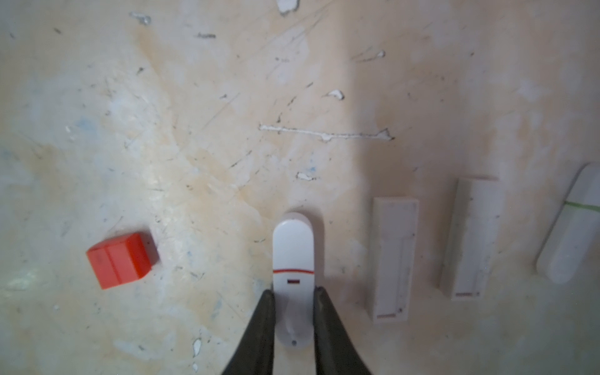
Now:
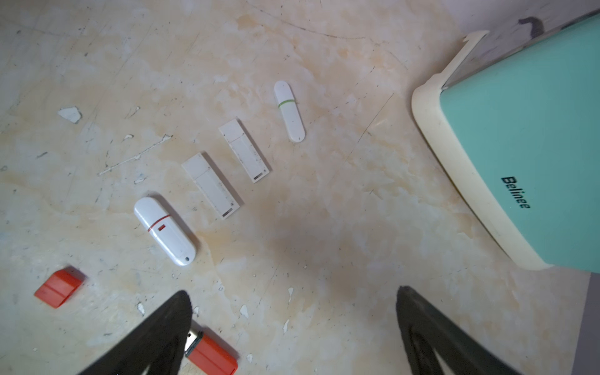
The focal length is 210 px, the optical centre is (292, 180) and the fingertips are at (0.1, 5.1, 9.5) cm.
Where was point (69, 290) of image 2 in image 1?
[129, 276]
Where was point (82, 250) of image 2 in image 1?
[174, 223]
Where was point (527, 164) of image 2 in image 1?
out of view
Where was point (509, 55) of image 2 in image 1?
out of view
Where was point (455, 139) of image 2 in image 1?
out of view
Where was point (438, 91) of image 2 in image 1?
out of view
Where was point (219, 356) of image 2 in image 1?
out of view
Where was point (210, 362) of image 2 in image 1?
out of view
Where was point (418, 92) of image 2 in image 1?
out of view
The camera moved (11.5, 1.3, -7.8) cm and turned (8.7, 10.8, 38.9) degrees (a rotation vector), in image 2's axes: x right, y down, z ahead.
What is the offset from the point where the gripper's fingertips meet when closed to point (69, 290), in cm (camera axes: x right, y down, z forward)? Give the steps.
Same point in image 1: (129, 276)
Lens distortion: small
Corrected for the turn = (129, 276) rotated by (-8.7, -10.8, -38.9) degrees = (175, 461)
Disparity in y = 461 - 290 = 171 px
Pixels from centre = 461 - 180 = 281 px
Depth = (focal length * move down - pixels from centre * move ahead) / disparity = (210 * 1.3 - 281 * (-7.8)) / 171 = (273 - (-2191.8)) / 171 = 2464.8 / 171 = 14.4 cm
Right of the camera: about -15.3 cm
Down from the camera: about 7.1 cm
From the fingertips = (right, down, depth) - fingertips = (-15.3, 7.1, 14.4) - (0.1, 5.1, 9.5) = (-15.4, 2.0, 4.9) cm
Would the fingertips close on that exact spot? no
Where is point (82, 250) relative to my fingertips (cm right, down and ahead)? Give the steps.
Same point in image 1: (174, 223)
Lens distortion: small
Corrected for the turn = (174, 223) rotated by (-8.7, -10.8, -38.9) degrees = (186, 357)
Disparity in y = 357 - 250 = 107 px
Pixels from centre = 357 - 180 = 177 px
Depth = (focal length * move down - pixels from centre * move ahead) / disparity = (210 * 1.3 - 177 * (-7.8)) / 107 = (273 - (-1380.6)) / 107 = 1653.6 / 107 = 15.5 cm
Right of the camera: about -15.6 cm
Down from the camera: about 4.8 cm
From the fingertips = (right, down, depth) - fingertips = (-15.6, 4.8, 15.5) - (0.1, 5.1, 9.5) = (-15.7, -0.3, 6.0) cm
Would the fingertips close on that exact spot? no
